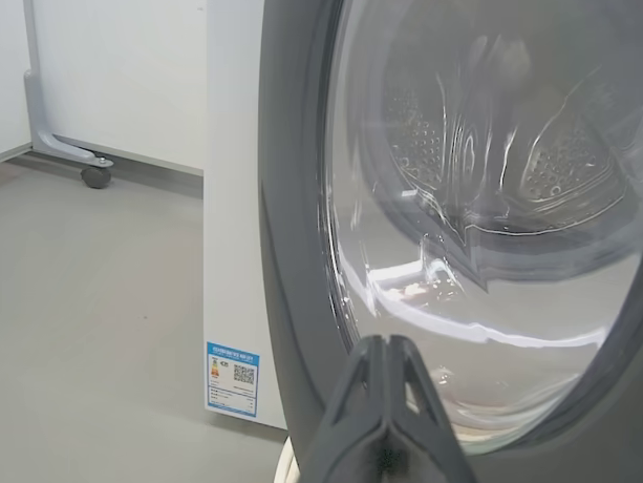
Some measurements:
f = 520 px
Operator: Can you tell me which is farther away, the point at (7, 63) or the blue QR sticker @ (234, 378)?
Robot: point at (7, 63)
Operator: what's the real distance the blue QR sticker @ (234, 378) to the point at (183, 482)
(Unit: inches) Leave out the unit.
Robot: 5.0
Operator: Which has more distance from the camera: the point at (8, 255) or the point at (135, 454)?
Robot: point at (8, 255)
